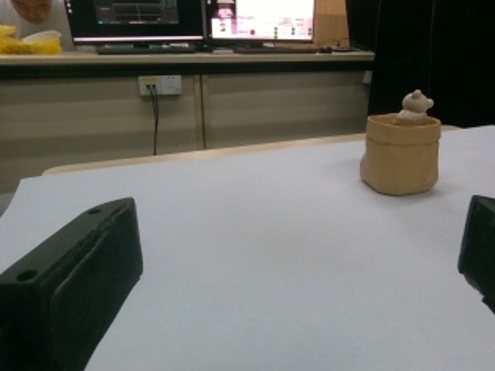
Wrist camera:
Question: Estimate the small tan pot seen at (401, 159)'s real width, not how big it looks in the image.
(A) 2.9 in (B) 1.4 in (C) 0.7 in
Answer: A

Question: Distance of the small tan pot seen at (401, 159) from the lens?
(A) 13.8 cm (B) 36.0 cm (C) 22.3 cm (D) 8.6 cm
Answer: B

